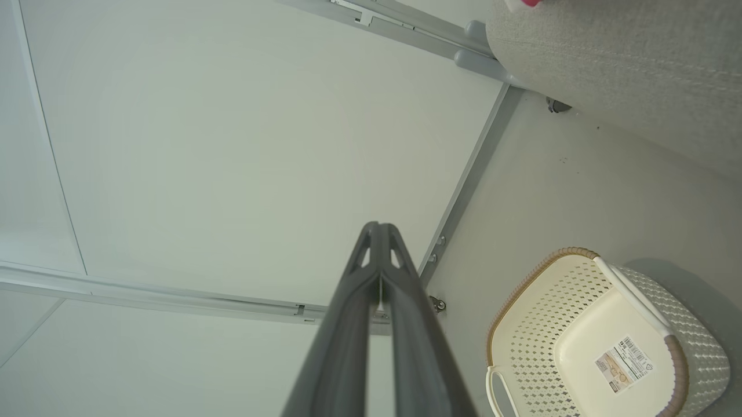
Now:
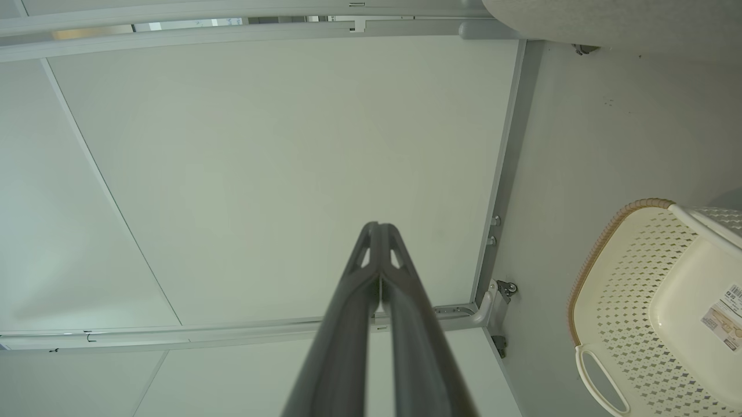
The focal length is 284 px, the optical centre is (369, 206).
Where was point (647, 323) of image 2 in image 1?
[551, 357]
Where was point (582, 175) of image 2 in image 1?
[525, 217]
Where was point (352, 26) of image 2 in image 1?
[358, 17]
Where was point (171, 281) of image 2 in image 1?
[88, 225]
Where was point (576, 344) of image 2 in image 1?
[489, 364]
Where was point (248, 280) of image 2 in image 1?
[179, 244]
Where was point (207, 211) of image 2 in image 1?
[152, 159]
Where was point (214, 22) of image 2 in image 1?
out of view
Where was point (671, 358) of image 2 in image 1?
[564, 391]
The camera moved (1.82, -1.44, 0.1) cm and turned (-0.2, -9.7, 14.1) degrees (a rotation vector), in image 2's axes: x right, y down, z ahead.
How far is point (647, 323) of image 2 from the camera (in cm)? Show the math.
In image 1: (551, 357)
Lens distortion: too large to triangulate
Depth ~ 45.0 cm
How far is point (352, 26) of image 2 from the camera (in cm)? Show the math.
In image 1: (358, 17)
Lens distortion: small
Corrected for the turn = (358, 17) rotated by (0.2, 9.7, -14.1) degrees = (360, 19)
Parallax in x = 360 - 352 = 8 px, too small to triangulate
Depth ~ 66.7 cm
